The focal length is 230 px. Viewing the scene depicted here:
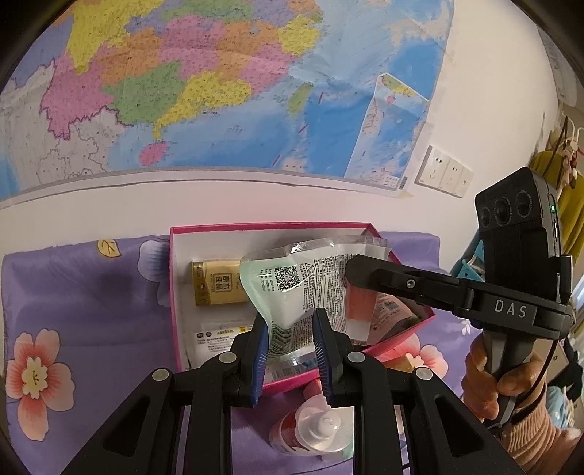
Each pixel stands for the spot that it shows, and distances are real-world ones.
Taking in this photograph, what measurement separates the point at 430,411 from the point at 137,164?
12.61 inches

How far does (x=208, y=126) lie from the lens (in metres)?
0.21

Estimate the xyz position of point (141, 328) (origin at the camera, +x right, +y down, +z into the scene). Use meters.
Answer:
(-0.191, 0.090, 0.226)

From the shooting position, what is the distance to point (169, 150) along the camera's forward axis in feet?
0.70

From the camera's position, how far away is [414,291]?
0.11m

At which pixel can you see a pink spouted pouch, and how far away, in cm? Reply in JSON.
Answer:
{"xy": [314, 428], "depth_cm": 10.7}

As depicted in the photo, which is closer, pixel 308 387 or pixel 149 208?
pixel 308 387

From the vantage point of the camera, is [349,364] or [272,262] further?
[272,262]

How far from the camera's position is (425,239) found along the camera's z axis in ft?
1.67

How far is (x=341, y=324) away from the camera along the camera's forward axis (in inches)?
5.39

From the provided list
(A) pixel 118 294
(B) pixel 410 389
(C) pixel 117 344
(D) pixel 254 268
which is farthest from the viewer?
(A) pixel 118 294

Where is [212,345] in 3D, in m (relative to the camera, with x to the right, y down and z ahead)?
(-0.083, 0.091, 0.209)

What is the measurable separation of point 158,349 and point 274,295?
20.6cm

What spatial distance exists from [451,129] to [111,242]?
633 mm

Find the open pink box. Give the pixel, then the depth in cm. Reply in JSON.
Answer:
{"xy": [256, 228], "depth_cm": 26.3}

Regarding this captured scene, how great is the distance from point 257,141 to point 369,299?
22.3 cm

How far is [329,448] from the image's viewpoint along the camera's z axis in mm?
103

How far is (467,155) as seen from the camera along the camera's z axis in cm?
38.6

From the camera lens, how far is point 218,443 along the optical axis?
0.04 metres

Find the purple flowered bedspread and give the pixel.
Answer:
(91,292)
